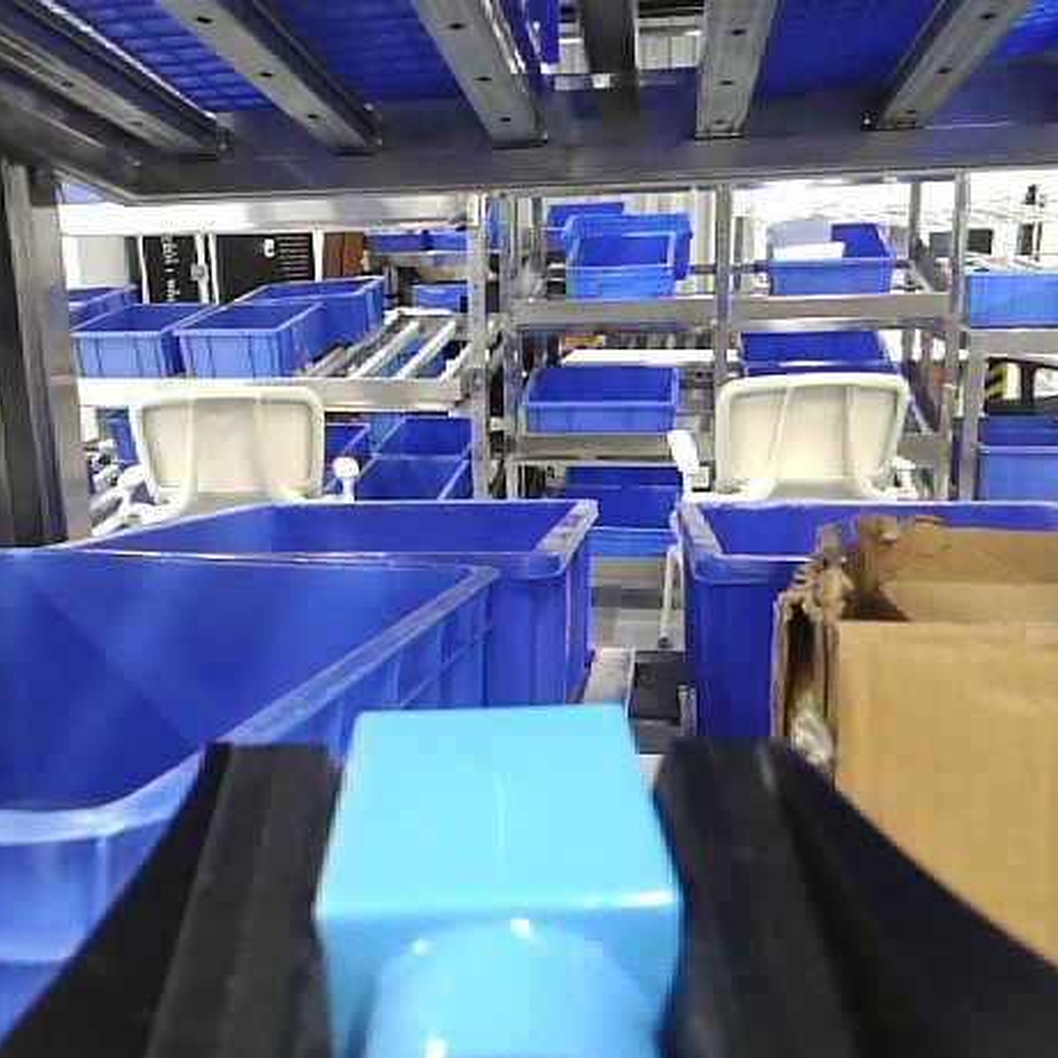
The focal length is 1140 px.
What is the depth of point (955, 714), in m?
0.316
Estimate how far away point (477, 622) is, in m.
0.583
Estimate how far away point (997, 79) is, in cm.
87.2
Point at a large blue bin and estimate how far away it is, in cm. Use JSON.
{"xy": [58, 762], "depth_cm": 69.3}
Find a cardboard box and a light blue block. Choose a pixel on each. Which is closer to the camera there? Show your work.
Cardboard box: pixel (1045, 785), depth: about 31.1 cm
Light blue block: pixel (493, 840), depth: about 9.4 cm
Depths: 9.4 < 31.1
Answer: light blue block
